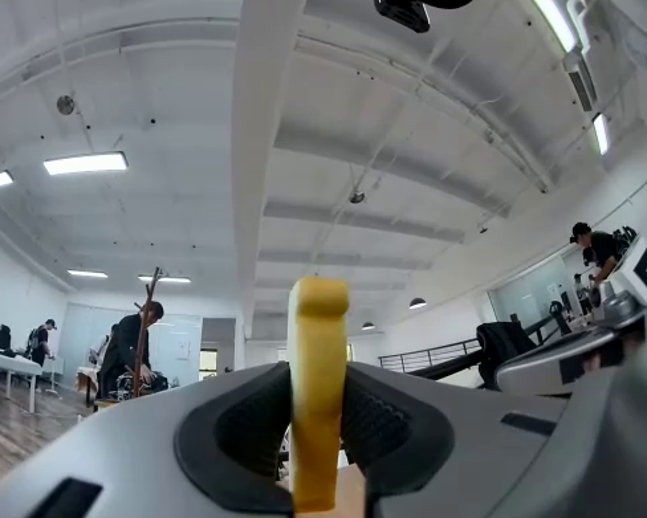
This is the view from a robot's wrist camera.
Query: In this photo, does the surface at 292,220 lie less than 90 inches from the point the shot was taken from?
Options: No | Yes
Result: No
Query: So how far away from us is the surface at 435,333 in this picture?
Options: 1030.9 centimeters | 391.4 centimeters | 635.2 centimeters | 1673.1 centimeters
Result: 635.2 centimeters
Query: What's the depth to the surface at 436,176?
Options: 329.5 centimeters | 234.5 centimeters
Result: 329.5 centimeters
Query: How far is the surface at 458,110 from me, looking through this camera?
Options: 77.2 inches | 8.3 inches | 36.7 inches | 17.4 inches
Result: 77.2 inches
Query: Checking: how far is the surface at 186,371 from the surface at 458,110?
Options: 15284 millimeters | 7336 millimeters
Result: 7336 millimeters
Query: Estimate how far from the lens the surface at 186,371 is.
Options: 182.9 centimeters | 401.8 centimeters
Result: 401.8 centimeters
